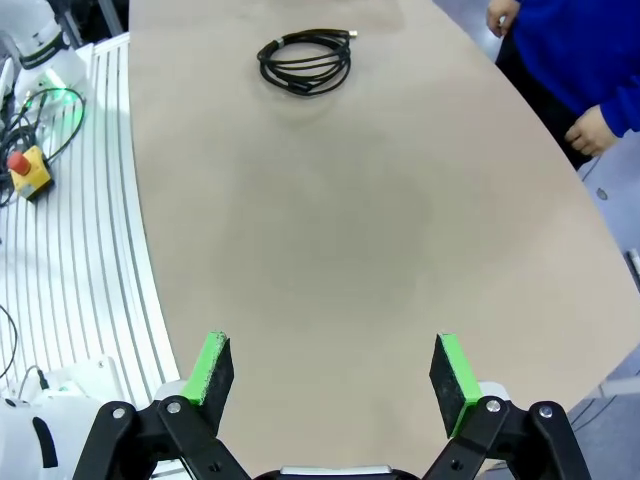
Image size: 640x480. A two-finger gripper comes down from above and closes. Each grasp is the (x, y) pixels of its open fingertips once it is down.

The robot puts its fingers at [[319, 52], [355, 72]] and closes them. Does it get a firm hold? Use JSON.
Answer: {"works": true}

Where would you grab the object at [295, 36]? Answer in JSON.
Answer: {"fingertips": [[312, 55], [345, 77]]}

